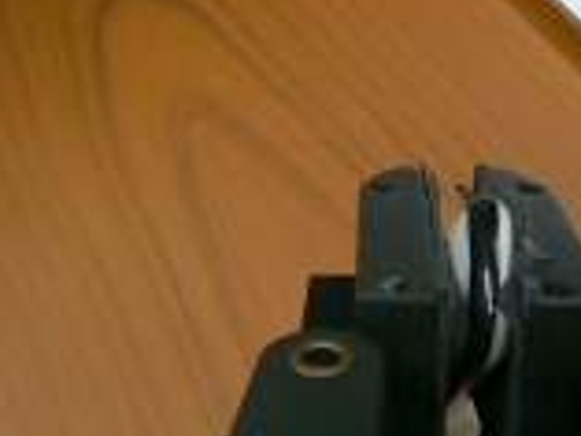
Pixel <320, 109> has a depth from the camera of 10.3 in.
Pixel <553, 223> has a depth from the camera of 3.4 in.
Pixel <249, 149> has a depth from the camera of 10.2 in.
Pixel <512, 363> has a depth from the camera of 3.1 in.
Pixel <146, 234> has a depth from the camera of 9.8 in.
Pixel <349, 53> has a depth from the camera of 10.7 in.
